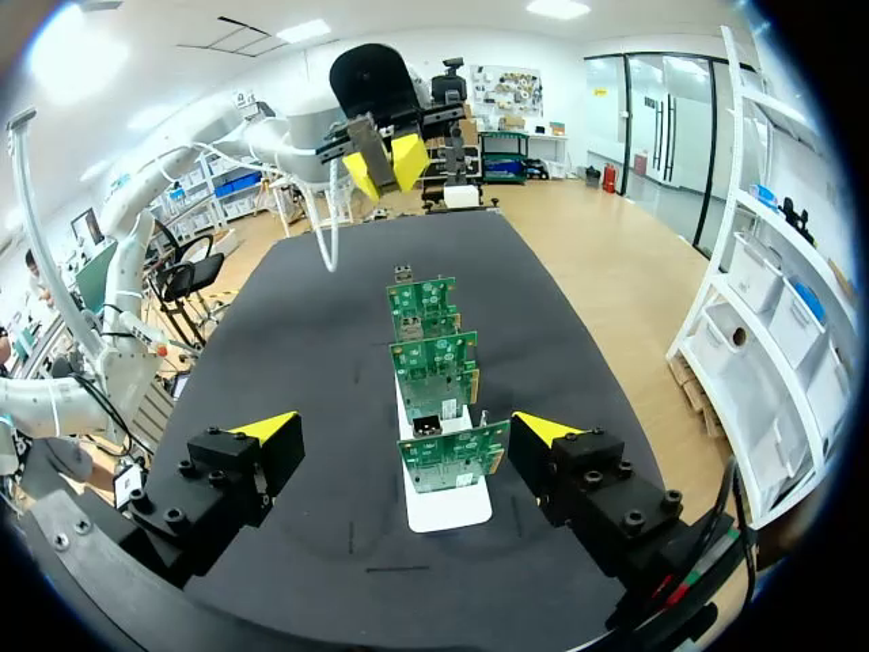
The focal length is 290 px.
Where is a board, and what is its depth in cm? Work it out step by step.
Pixel: (436, 370)
Edges: (400, 385), (478, 372)
Size in pixels = √((478 − 400)² + (385 − 372)²) = 79 px
True size ≈ 6.7 cm
Distance = focal length × true size / size in pixels = 290 × 6.7 / 79 = 24.6 cm
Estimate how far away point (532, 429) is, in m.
0.09
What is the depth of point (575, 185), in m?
3.38
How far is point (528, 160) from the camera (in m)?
3.44
